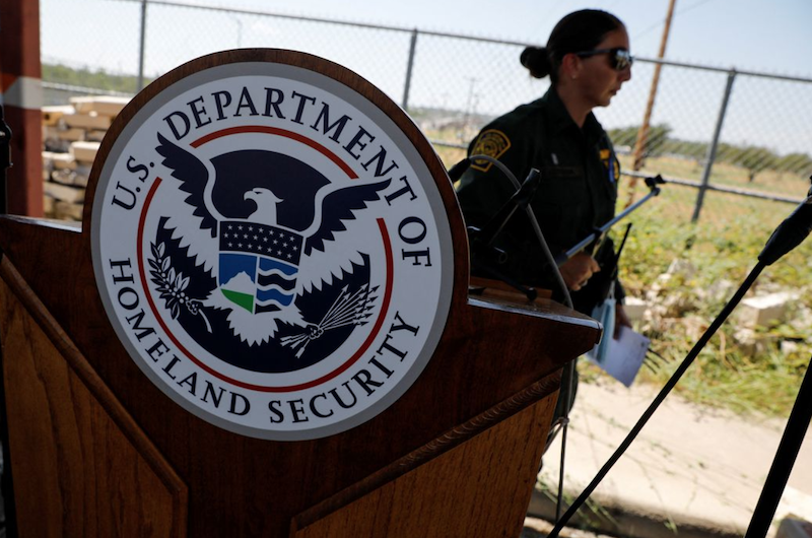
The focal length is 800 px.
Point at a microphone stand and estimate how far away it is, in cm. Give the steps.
Position in the image: (613, 221)
Endpoints: (558, 264), (664, 180)
Span in pixels = √((664 - 558)² + (264 - 180)²) = 135 px
Actual span ≈ 30.5 cm
Depth = focal length × actual span / span in pixels = 800 × 30.5 / 135 = 180.7 cm
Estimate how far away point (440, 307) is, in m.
1.160
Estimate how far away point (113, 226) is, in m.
1.217
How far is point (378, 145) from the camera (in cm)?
113.6
